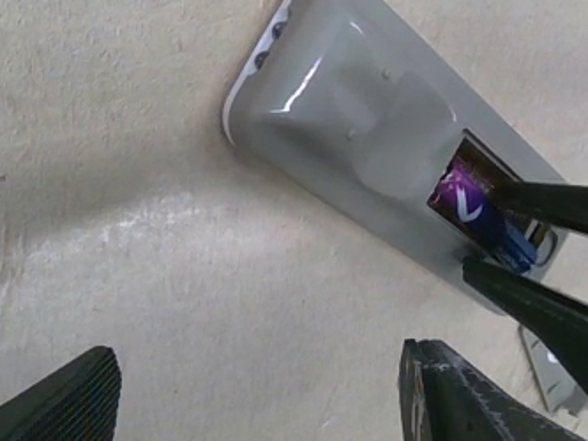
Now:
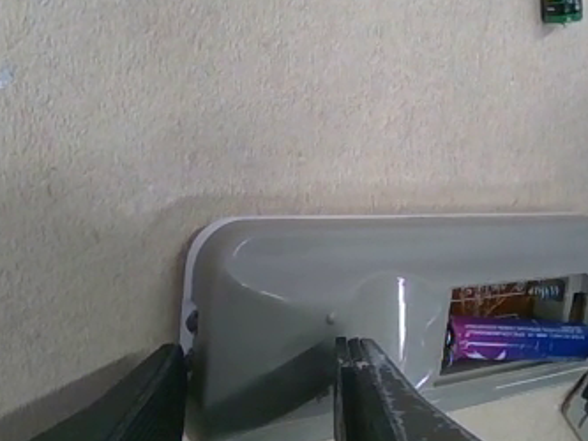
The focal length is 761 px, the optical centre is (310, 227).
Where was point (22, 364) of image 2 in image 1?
[102, 135]
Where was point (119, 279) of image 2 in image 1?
[189, 88]
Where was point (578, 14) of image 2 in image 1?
out of view
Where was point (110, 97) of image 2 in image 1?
out of view
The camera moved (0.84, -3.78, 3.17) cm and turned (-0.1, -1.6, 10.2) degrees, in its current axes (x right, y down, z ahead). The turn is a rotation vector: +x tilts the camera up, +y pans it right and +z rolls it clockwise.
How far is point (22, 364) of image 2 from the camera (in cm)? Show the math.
Same point in image 1: (102, 135)
Lens distortion: small
Without the rotation = (102, 135) rotated by (0.1, 1.6, -10.2) degrees = (112, 170)
Parallax in y = 170 − 364 = -194 px
Pixels from centre = 170 − 227 = -57 px
Depth = (focal length × move down − pixels from centre × move ahead) ÷ parallax = (761 × (-3.78) − (-57) × 3.17) ÷ (-194) = (-2876.58 − (-180.69)) ÷ (-194) = -2695.89 ÷ (-194) = 13.9 cm
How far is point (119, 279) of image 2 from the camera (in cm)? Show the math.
Same point in image 1: (189, 88)
Lens distortion: small
Without the rotation = (189, 88) rotated by (0.1, 1.6, -10.2) degrees = (188, 109)
Parallax in y = 109 − 279 = -170 px
Pixels from centre = 109 − 227 = -118 px
Depth = (focal length × move down − pixels from centre × move ahead) ÷ parallax = (761 × (-3.78) − (-118) × 3.17) ÷ (-170) = (-2876.58 − (-374.06)) ÷ (-170) = -2502.52 ÷ (-170) = 14.7 cm
